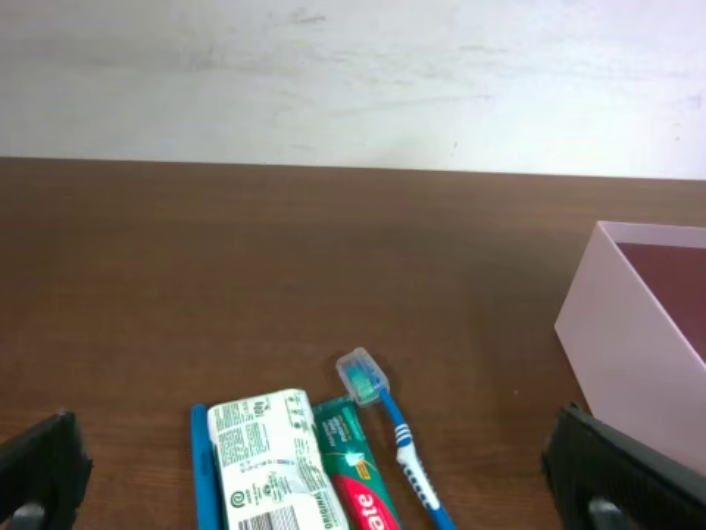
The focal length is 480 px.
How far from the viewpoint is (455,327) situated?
1.215ft

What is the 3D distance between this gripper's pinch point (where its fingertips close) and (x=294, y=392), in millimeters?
181

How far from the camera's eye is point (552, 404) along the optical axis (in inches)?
12.37

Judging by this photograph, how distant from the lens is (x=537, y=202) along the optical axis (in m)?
0.557

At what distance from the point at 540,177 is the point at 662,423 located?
42.8 cm

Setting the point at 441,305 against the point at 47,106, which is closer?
the point at 441,305

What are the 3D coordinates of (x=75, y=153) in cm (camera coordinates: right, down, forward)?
(-35.7, -14.3, 58.9)

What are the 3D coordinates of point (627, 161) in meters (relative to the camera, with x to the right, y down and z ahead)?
(0.341, -0.129, 0.616)

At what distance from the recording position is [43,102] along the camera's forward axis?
0.551 meters

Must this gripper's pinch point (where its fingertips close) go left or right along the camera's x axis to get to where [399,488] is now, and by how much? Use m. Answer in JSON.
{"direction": "right", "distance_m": 0.032}

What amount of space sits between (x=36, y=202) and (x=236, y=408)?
392mm

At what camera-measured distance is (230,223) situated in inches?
18.86

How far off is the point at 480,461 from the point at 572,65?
465 mm

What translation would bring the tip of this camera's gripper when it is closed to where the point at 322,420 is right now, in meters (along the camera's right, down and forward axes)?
(-0.011, 0.057, 0.185)

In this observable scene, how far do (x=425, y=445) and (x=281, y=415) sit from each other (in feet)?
0.293

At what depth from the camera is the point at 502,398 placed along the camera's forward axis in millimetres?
316

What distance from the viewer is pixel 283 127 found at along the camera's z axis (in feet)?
1.900

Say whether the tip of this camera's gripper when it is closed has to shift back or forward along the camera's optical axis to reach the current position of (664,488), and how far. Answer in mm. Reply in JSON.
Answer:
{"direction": "back", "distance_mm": 28}

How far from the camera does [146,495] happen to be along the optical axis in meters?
0.242

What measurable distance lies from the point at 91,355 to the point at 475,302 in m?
0.294

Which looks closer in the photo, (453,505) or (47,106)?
(453,505)

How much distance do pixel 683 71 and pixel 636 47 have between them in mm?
65

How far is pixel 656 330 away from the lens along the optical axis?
9.89 inches

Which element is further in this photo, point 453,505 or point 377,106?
point 377,106

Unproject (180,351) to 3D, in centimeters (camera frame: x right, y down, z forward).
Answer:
(-12.2, 6.1, 32.9)

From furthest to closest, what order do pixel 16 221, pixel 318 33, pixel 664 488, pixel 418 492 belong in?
1. pixel 318 33
2. pixel 16 221
3. pixel 418 492
4. pixel 664 488

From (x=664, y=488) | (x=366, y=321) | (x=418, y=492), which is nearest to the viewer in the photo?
(x=664, y=488)
